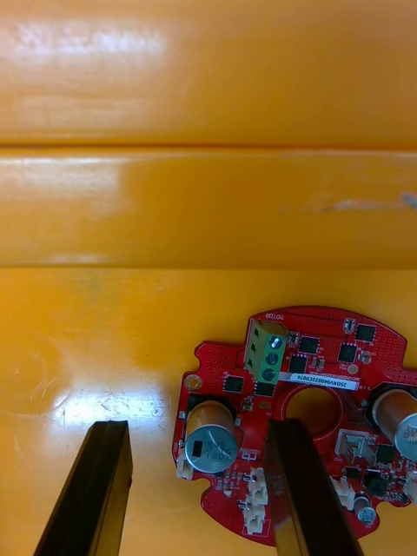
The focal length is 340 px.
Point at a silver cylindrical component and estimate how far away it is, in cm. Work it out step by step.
Position in the image: (210, 439)
Opposite edges: (185, 440), (234, 433)
Apparent size = √((234 − 185)² + (440 − 433)²) = 49 px
True size ≈ 1.4 cm
Depth = focal length × true size / apparent size = 340 × 1.4 / 49 = 9.7 cm
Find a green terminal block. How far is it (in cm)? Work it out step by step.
Position in the image: (265, 346)
Opposite edges: (259, 380), (270, 322)
Apparent size = √((270 − 259)² + (380 − 322)²) = 59 px
True size ≈ 1.8 cm
Depth = focal length × true size / apparent size = 340 × 1.8 / 59 = 10.4 cm
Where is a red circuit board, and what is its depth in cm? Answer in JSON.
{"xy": [382, 360], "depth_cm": 11.5}
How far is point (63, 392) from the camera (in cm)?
12.5
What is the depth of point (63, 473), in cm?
13.6
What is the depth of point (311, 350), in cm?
11.4
